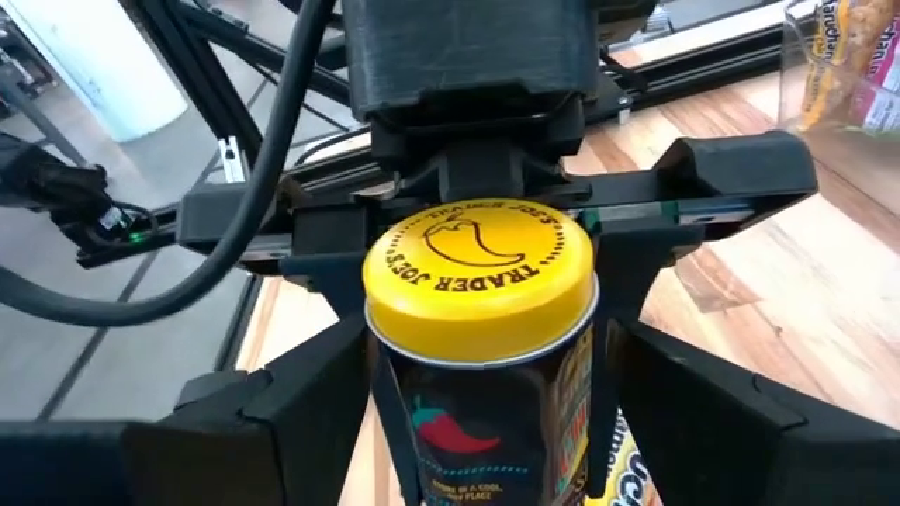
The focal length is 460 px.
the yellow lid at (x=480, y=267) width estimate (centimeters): 4.3
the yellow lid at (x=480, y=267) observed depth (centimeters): 8.7
